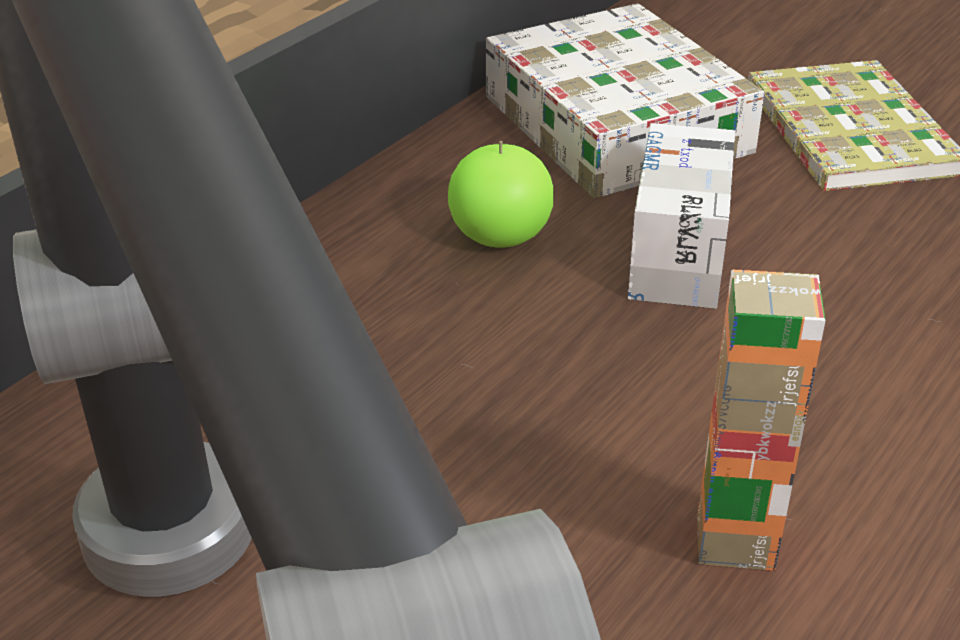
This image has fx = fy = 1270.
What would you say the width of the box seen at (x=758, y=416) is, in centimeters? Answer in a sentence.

I'd say 4.8 cm.

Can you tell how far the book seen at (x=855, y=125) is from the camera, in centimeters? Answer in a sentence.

The depth is 113.6 cm.

